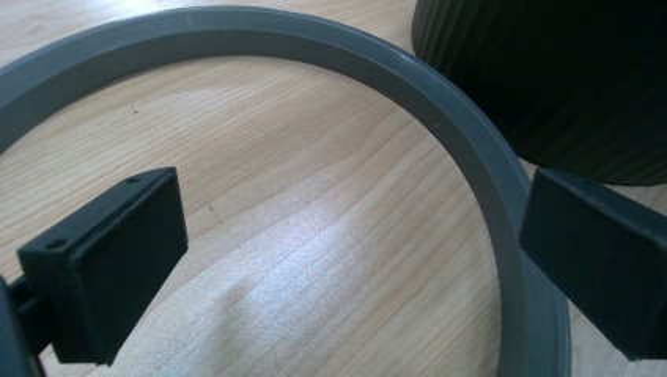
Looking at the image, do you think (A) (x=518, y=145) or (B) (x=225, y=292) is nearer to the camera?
(B) (x=225, y=292)

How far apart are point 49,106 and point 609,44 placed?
0.240 m

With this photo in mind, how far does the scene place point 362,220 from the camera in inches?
5.99

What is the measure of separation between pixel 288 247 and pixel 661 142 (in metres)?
0.162

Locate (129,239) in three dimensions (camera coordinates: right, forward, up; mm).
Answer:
(-41, 68, -10)

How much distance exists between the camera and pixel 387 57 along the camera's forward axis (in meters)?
0.181

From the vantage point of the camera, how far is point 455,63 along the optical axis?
0.174 m

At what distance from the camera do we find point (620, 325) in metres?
0.067

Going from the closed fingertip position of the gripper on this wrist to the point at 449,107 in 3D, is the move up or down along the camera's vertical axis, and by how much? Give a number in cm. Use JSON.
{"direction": "up", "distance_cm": 3.5}

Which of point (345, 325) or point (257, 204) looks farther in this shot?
point (257, 204)

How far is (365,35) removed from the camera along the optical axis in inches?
7.29

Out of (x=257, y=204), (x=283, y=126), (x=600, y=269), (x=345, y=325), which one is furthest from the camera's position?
(x=283, y=126)

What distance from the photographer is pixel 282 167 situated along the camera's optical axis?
0.533ft

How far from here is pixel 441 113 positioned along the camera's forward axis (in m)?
0.170

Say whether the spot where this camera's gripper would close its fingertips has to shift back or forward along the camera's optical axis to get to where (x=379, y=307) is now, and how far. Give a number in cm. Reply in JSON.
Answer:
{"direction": "forward", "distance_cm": 2.6}

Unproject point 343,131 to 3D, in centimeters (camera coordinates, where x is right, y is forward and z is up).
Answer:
(0.5, 17.6, 3.0)

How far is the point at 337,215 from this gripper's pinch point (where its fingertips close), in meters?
0.048

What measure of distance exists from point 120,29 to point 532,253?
20.8cm

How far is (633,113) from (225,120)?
0.178 metres

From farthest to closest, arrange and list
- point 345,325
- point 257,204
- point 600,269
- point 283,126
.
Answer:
1. point 283,126
2. point 257,204
3. point 345,325
4. point 600,269

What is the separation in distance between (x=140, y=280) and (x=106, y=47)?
0.153 m

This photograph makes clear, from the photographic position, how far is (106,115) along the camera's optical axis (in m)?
0.169

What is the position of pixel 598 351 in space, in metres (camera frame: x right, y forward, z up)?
(0.103, 0.132, -0.064)

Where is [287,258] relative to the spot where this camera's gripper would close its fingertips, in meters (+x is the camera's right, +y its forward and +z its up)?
(-0.024, 0.033, -0.033)

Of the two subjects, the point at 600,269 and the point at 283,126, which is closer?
the point at 600,269

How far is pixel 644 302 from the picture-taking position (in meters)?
0.062

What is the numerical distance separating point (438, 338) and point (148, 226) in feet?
0.359
